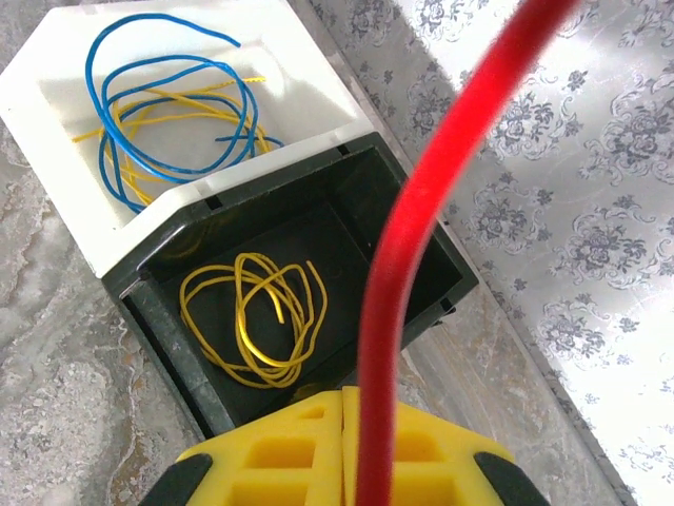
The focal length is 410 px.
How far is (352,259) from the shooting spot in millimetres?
315

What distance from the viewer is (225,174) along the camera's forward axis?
21.3 centimetres

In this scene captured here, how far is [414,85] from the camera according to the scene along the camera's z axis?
1.242 feet

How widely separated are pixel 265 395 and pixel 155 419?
0.06m

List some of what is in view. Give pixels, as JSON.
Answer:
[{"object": "red cable", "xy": [381, 348]}]

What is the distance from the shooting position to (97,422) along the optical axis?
0.22m

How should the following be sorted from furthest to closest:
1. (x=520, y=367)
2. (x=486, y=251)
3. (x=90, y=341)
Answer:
(x=486, y=251) > (x=520, y=367) > (x=90, y=341)

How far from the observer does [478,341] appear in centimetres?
34.8

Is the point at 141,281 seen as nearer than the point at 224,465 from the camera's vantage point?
No

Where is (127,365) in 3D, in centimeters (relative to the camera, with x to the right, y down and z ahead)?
(-12.0, 6.4, 23.2)

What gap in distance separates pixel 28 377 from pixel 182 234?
0.11 metres

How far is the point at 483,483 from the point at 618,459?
412mm

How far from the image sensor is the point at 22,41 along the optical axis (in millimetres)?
273

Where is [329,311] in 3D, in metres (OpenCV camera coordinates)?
(-0.007, 0.041, 0.288)

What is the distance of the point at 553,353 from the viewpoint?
373 millimetres

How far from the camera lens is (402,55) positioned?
1.230 ft

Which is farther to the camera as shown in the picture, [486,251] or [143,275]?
[486,251]

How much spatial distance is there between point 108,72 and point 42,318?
14.8 centimetres
